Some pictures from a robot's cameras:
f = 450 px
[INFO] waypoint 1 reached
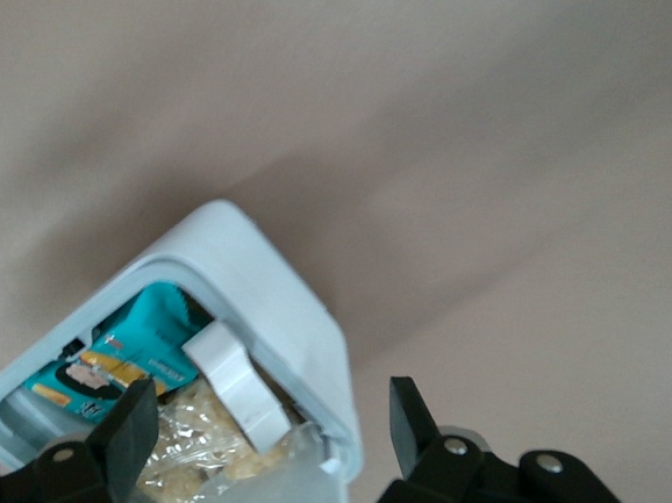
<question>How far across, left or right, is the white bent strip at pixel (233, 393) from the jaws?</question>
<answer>17 millimeters to the left</answer>
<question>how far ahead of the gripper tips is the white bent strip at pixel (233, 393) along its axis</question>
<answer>17 millimeters</answer>
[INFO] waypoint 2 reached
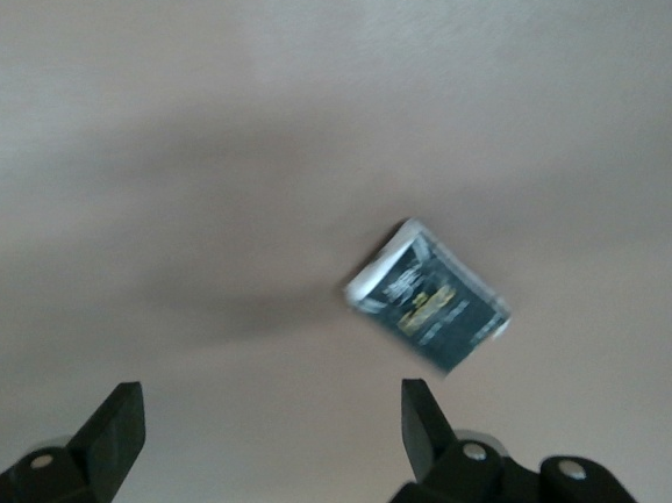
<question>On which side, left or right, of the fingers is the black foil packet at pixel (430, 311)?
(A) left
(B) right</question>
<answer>B</answer>
